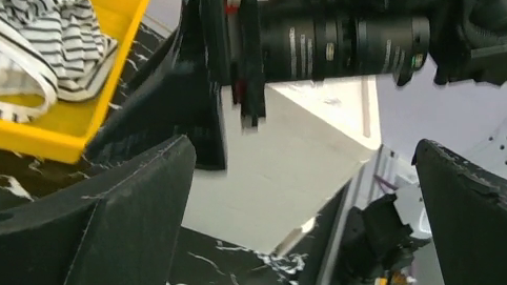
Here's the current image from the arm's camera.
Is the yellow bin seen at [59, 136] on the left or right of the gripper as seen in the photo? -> Left.
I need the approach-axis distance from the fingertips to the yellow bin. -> Approx. 18.7 centimetres.
